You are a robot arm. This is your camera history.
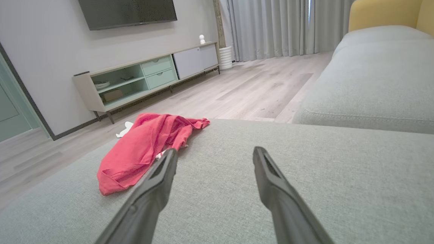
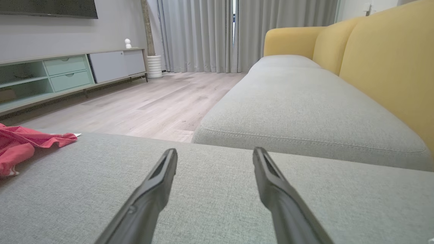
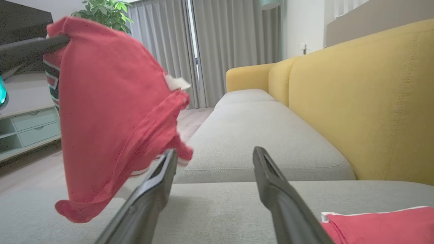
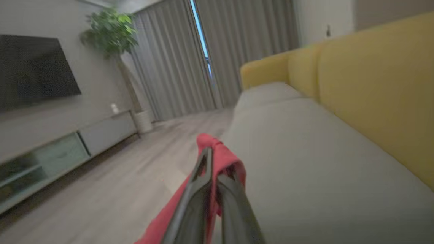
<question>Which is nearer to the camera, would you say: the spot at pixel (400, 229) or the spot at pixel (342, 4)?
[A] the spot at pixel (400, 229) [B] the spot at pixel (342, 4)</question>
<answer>[A]</answer>
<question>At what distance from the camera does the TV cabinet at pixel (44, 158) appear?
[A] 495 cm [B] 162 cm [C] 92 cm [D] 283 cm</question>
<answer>[B]</answer>
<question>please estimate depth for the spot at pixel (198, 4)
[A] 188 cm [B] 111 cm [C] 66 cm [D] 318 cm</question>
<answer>[D]</answer>
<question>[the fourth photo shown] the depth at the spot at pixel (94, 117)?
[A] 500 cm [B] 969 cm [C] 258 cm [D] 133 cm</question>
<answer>[C]</answer>
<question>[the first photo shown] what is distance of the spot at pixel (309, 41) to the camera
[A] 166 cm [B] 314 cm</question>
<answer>[B]</answer>
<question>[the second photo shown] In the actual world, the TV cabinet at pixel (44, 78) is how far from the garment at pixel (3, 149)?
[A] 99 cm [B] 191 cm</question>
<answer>[B]</answer>
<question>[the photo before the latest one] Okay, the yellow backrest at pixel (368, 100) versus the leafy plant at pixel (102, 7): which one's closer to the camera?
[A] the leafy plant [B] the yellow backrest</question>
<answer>[B]</answer>
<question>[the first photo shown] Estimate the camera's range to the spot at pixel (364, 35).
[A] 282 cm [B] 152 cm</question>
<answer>[B]</answer>
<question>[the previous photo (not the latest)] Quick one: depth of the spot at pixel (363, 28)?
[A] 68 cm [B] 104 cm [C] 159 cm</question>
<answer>[B]</answer>
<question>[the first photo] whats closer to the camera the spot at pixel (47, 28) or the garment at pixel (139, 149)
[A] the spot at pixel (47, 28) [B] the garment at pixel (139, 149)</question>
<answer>[B]</answer>
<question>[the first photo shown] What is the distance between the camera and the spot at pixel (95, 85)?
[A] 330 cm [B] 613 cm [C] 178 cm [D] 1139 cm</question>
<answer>[C]</answer>
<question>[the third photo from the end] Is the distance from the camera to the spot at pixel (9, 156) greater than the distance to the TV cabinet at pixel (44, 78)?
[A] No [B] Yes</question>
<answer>[A]</answer>
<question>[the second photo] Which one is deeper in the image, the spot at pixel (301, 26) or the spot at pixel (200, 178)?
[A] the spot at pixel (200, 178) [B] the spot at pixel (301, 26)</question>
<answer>[B]</answer>
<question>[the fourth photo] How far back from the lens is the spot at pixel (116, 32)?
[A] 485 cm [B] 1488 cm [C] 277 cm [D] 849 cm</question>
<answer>[C]</answer>
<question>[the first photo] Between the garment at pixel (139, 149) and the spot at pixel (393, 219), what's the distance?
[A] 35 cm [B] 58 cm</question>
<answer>[A]</answer>
